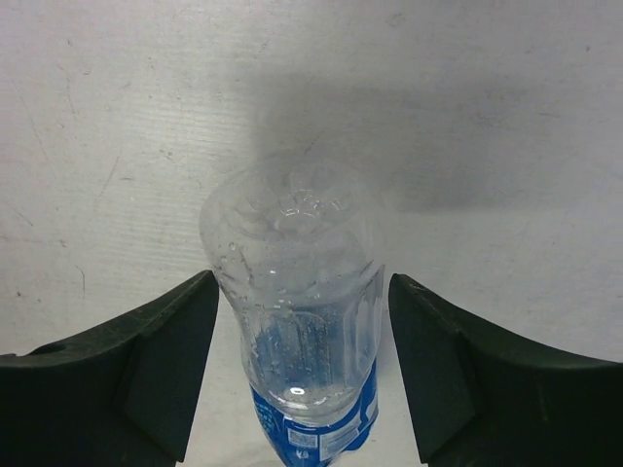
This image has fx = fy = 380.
Question: Side offset from my fingertips to the bottle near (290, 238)? Roughly is fine.
Answer: Left by 6 mm

Question: How far is the blue label from where the fingertips are?
A: 258 mm
B: 81 mm
C: 175 mm
D: 119 mm
Answer: B

Question: Tool tip moves 20 mm along its heading. Still short of the bottle afterwards?
A: No
B: Yes
Answer: B

